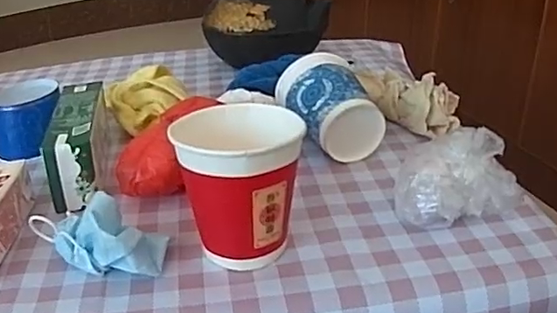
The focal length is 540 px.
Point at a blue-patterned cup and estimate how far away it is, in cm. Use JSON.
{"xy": [326, 96], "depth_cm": 40.9}
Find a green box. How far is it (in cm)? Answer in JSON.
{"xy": [74, 144], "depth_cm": 33.2}
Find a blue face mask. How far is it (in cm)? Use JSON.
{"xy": [93, 242], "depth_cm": 27.7}
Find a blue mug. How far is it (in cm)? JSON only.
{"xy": [20, 112], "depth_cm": 39.8}
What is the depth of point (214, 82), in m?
0.57
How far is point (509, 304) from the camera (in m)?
0.31
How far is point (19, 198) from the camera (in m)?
0.33
